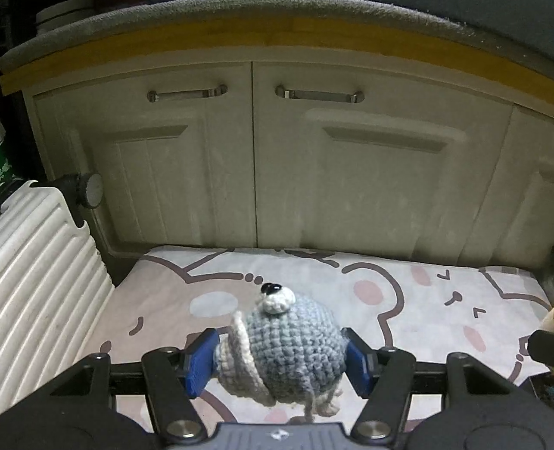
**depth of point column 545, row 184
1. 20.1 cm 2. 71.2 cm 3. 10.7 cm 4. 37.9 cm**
4

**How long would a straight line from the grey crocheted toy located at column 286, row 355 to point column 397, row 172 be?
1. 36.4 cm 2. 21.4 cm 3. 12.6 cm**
1

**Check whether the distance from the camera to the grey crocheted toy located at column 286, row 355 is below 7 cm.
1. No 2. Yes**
1

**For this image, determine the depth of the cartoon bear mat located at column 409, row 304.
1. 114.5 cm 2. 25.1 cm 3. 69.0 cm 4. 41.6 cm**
4

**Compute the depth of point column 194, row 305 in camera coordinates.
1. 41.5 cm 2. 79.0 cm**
1

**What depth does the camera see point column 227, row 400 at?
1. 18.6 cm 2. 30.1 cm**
2

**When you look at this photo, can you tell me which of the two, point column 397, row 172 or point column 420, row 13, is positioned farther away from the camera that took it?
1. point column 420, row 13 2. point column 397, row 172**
2

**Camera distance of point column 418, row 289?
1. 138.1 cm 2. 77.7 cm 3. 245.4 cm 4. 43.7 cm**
4

